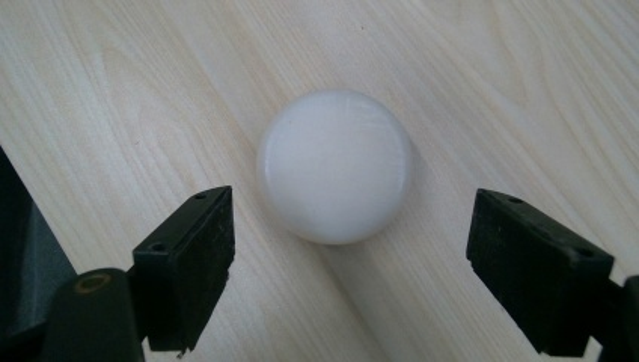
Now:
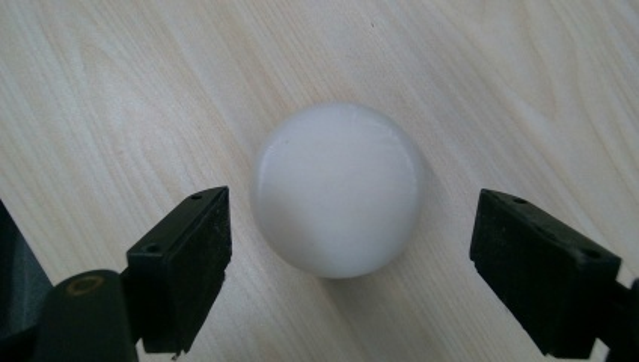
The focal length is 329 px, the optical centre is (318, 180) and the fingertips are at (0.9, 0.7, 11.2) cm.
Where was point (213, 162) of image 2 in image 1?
[221, 149]
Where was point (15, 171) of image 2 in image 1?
[40, 161]
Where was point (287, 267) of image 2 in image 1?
[288, 240]
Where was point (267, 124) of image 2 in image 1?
[270, 114]
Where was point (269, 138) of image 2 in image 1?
[273, 119]
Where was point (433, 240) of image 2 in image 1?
[422, 216]
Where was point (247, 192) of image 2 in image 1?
[253, 176]
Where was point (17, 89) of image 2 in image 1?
[44, 88]
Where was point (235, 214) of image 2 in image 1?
[242, 201]
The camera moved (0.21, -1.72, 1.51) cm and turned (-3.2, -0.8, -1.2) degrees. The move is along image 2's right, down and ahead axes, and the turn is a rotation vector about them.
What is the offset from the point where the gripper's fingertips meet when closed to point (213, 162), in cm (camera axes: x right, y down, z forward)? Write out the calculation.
In image 1: (221, 149)
Lens distortion: small
Corrected for the turn = (221, 149) rotated by (3.2, 0.8, 1.2) degrees = (226, 129)
Parallax in y = 129 - 162 = -33 px
Pixels from centre = 129 - 180 = -51 px
Depth = (focal length * move down - pixels from centre * move ahead) / parallax = (329 * (-1.72) - (-51) * 1.51) / (-33) = (-565.88 - (-77.01)) / (-33) = -488.87 / (-33) = 14.8 cm
Right of the camera = (x - centre x) * depth / focal length = (213 - 318) * 14.8 / 329 = -4.7 cm
Down from the camera = (y - centre y) * depth / focal length = (162 - 180) * 14.8 / 329 = -0.8 cm
From the fingertips = (right, down, depth) - fingertips = (-4.7, -0.8, 14.8) - (0.9, 0.7, 11.2) = (-5.6, -1.5, 3.6) cm
Between the fingers? no
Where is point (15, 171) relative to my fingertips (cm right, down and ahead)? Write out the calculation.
In image 1: (40, 161)
Lens distortion: small
Corrected for the turn = (40, 161) rotated by (3.2, 0.8, 1.2) degrees = (47, 137)
Parallax in y = 137 - 171 = -34 px
Pixels from centre = 137 - 180 = -43 px
Depth = (focal length * move down - pixels from centre * move ahead) / parallax = (329 * (-1.72) - (-43) * 1.51) / (-34) = (-565.88 - (-64.93)) / (-34) = -500.95 / (-34) = 14.7 cm
Right of the camera ~ -13.7 cm
Down from the camera ~ -0.4 cm
From the fingertips = (right, down, depth) - fingertips = (-13.7, -0.4, 14.7) - (0.9, 0.7, 11.2) = (-14.6, -1.1, 3.5) cm
Between the fingers? no
